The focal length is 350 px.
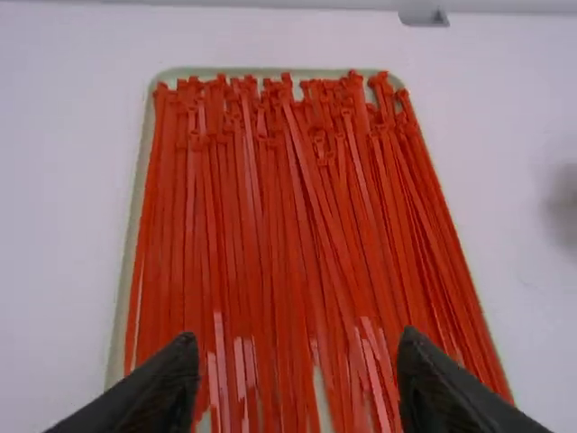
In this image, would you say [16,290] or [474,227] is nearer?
[16,290]

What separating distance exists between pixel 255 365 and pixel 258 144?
0.598 feet

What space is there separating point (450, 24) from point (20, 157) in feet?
1.683

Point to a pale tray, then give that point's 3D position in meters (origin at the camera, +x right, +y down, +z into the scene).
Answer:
(138,213), at (-0.125, -0.005, 0.278)

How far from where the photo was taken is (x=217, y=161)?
0.308 metres

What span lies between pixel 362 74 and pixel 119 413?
15.34 inches

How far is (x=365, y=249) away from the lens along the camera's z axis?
10.83 inches

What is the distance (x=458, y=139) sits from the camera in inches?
14.13

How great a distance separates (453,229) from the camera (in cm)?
28.9

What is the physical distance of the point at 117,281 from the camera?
0.252 metres

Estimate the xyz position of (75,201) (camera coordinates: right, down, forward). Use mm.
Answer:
(-178, -15, 281)

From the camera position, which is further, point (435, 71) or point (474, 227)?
point (435, 71)

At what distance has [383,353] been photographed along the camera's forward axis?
23.9 cm

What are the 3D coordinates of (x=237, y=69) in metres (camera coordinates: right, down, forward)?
(-0.061, -0.157, 0.365)

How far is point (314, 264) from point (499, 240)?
0.549ft

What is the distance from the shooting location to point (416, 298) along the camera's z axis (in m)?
0.260

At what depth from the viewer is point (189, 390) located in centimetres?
8.6
